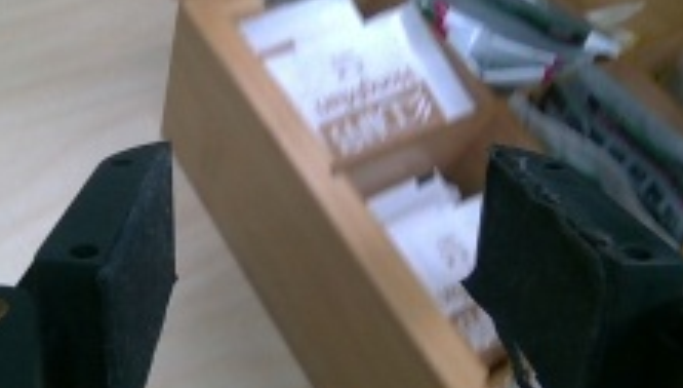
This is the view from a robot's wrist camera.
Query: Depth reading at the spot at (210, 238)?
Result: The camera sees the spot at (210, 238) at a depth of 253 mm.
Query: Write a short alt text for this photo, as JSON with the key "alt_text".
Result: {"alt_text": "Blurry view between two black gripper fingers of a wooden box with compartments holding packets"}
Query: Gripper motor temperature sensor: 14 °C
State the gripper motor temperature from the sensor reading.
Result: 14 °C
Query: Could you estimate how far the point located at (299, 241) is from the camera?
Result: The estimated depth of the point located at (299, 241) from the camera is 203 mm.
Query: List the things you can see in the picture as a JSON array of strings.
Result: ["black gripper fingers", "wooden box with compartments", "white packets with brown print", "shiny packets", "light wood-look surface"]
Query: Estimate the distance between the camera and the spot at (293, 177).
Result: In camera coordinates, the spot at (293, 177) has a depth of 193 mm.
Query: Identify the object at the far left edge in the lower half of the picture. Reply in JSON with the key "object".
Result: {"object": "black gripper finger"}
